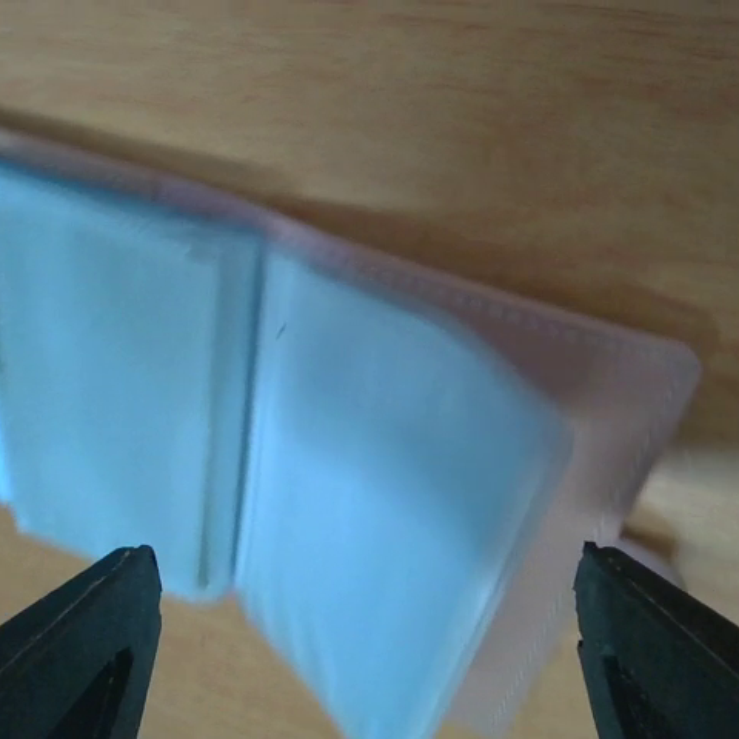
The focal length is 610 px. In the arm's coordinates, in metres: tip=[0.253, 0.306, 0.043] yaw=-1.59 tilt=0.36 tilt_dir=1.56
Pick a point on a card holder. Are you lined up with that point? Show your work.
Card holder: at (356, 439)
Spot straight below the gripper: (424, 467)
Gap right in the picture ≈ -0.009 m
Gap up in the picture ≈ 0.012 m
Picture right, in the arm's axes = (cos(yaw), sin(yaw)) = (cos(-1.59), sin(-1.59)) = (-0.019, -1.000)
Picture up, in the arm's axes = (-sin(yaw), cos(yaw)) = (1.000, -0.019)
Move = gap right · picture right + gap up · picture up = -0.009 · (-0.019, -1.000) + 0.012 · (1.000, -0.019) = (0.012, 0.009) m
Goal = tip + move = (0.253, 0.306) + (0.012, 0.009) = (0.265, 0.315) m
Length of the move = √(0.012² + 0.009²) = 0.015 m
Lined up (within 0.02 m)? 0.015 < 0.02, so yes
